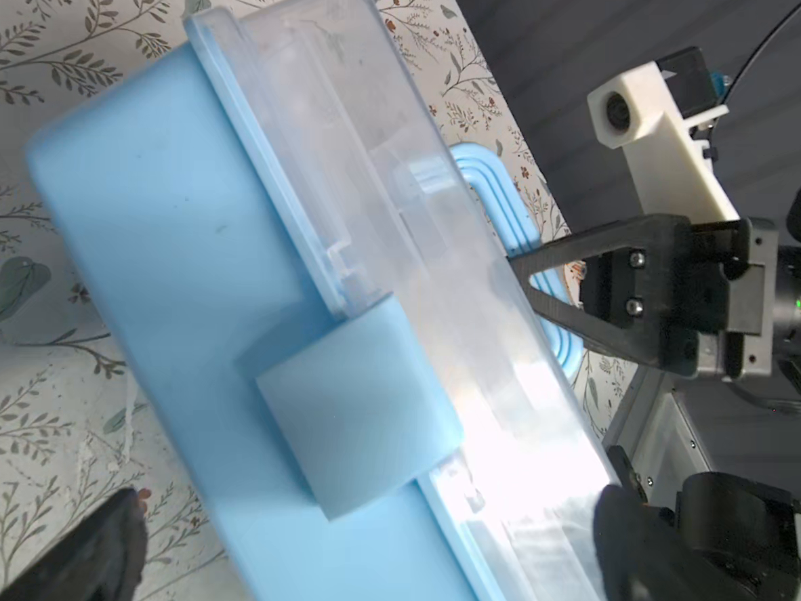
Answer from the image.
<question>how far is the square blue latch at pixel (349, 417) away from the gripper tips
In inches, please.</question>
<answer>Roughly 1.0 inches.</answer>
